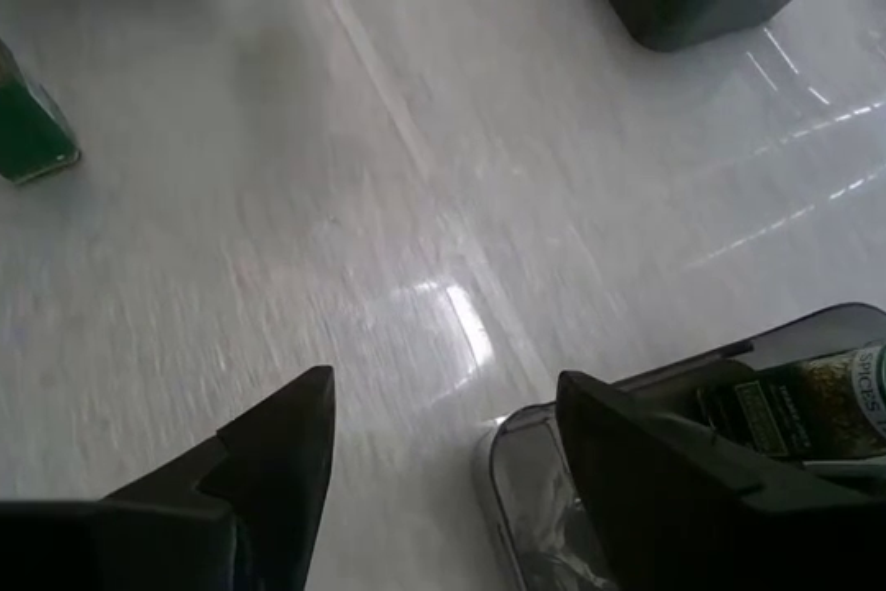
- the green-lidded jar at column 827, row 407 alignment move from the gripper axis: 16 cm to the right, 6 cm down.
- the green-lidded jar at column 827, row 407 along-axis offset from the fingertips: 9 cm.
